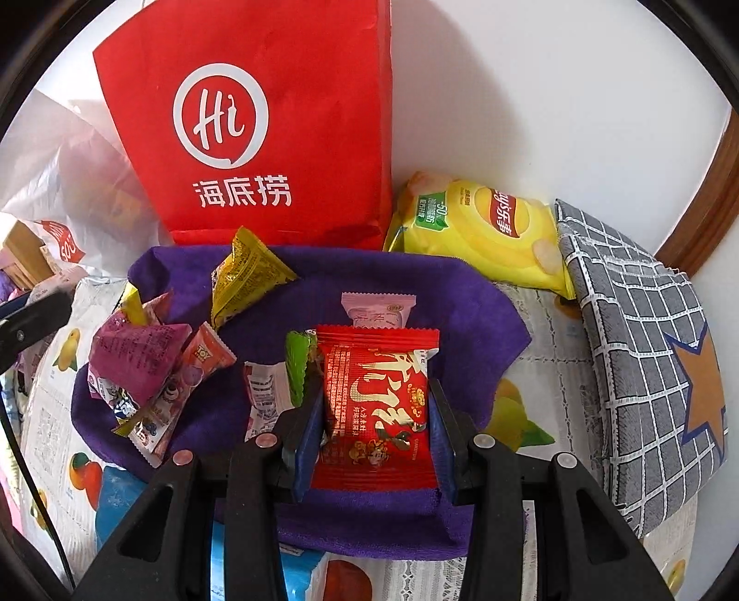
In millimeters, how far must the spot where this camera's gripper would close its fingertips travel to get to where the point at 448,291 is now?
110

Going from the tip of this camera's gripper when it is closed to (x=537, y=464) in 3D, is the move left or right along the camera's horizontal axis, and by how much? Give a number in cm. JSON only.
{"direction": "right", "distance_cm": 4.8}

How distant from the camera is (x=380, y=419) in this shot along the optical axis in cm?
9.7

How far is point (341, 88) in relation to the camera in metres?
0.119

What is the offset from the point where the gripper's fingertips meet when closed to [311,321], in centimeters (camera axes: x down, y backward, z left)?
(-3.1, -9.0, 5.1)

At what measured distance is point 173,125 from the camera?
0.441ft

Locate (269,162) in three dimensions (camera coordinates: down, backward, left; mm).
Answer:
(-104, -165, 72)

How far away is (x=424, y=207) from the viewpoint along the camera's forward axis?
0.757 feet

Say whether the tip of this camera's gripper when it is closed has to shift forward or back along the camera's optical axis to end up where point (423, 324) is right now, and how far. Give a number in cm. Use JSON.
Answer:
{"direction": "forward", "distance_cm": 7.7}

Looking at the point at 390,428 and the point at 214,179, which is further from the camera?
the point at 214,179

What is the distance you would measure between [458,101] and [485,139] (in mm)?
50

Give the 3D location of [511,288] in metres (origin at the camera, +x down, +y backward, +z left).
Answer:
(-0.025, -0.242, -0.127)

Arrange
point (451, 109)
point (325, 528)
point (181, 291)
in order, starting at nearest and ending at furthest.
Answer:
point (325, 528)
point (451, 109)
point (181, 291)

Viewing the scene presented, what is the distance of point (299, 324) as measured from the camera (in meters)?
0.219

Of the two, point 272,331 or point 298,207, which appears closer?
point 298,207

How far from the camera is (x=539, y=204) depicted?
0.255 meters

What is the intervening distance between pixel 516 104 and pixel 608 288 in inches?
7.54

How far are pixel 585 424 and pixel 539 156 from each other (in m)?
0.266

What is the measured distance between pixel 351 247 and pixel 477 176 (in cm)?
16.8

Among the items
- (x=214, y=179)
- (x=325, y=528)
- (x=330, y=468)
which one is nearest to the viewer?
(x=330, y=468)

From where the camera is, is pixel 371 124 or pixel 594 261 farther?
pixel 594 261

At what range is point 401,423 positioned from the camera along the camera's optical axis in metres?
0.096

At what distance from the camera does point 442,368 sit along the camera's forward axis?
188 mm

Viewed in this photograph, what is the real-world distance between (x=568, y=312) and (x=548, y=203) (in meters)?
0.145

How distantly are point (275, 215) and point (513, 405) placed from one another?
0.229 m

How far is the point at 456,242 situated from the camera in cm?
22.3

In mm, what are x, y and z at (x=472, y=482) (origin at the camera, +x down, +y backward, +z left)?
(45, -64, -26)
